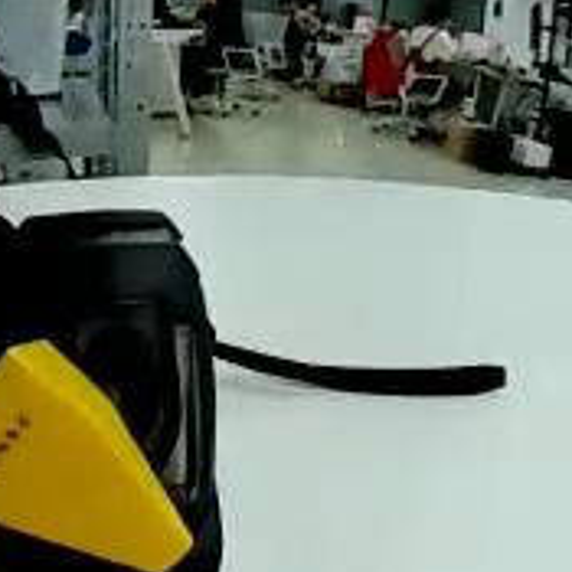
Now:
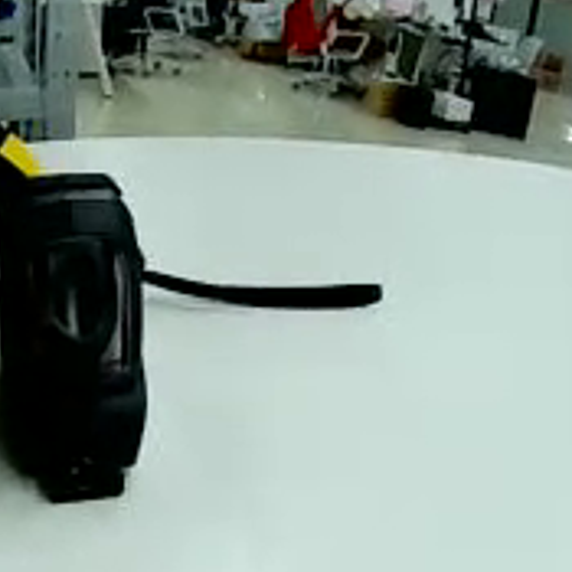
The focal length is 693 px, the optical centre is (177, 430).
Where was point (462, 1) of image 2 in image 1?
[538, 43]
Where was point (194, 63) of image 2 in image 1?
[273, 105]
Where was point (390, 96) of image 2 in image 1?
[470, 141]
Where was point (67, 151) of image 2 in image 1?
[127, 187]
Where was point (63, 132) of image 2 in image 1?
[134, 169]
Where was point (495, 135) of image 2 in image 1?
out of view
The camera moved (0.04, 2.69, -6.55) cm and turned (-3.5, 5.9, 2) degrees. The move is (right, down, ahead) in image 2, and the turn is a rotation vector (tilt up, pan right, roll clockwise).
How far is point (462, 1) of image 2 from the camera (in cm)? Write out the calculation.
In image 1: (538, 43)
Lens distortion: too large to triangulate
Estimated depth ~ 460.0 cm
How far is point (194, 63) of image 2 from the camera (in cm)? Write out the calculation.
In image 1: (273, 105)
Lens distortion: too large to triangulate
Estimated depth ~ 499.2 cm
